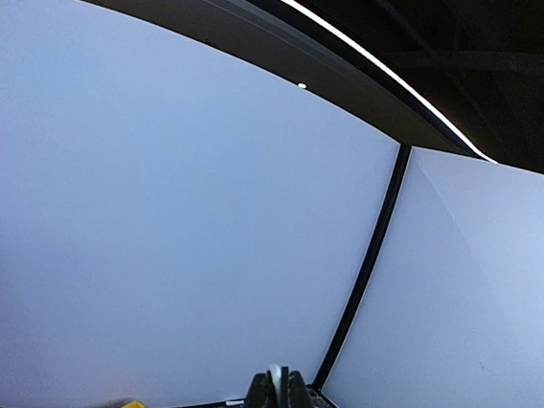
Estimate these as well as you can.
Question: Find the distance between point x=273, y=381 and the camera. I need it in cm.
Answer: 8.4cm

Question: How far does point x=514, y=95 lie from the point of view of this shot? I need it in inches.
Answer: 97.9in

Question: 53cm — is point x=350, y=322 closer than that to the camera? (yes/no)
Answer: no

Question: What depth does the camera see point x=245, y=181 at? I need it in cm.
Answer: 76.7cm

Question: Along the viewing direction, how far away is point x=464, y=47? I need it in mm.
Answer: 2306mm

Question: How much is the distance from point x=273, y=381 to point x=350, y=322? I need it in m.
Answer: 1.129m

